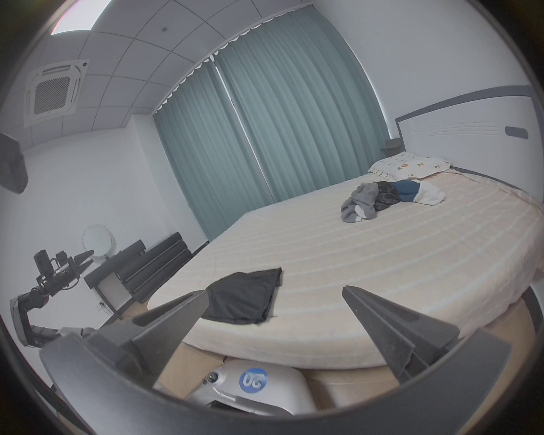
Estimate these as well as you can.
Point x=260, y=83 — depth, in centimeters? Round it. 147 centimeters from the camera.
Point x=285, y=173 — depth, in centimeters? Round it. 187 centimeters from the camera.
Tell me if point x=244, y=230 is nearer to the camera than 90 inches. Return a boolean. True
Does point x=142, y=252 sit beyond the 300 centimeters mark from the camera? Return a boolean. False
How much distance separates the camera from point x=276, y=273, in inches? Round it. 20 inches.
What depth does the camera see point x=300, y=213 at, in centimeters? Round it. Approximately 104 centimeters.
